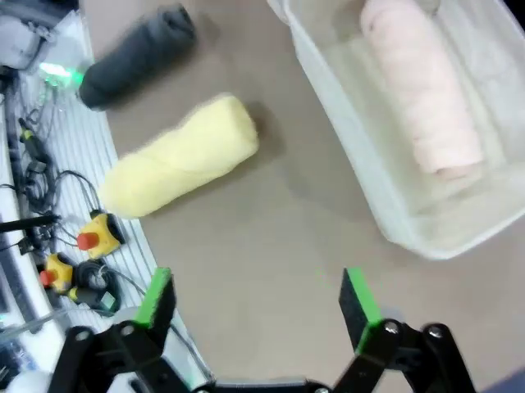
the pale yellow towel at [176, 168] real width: 3 in.
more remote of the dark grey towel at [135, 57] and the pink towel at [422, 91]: The dark grey towel.
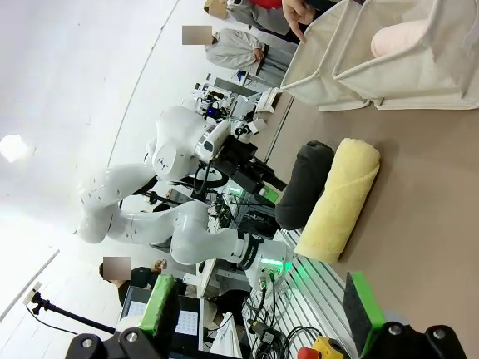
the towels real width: 3 in.
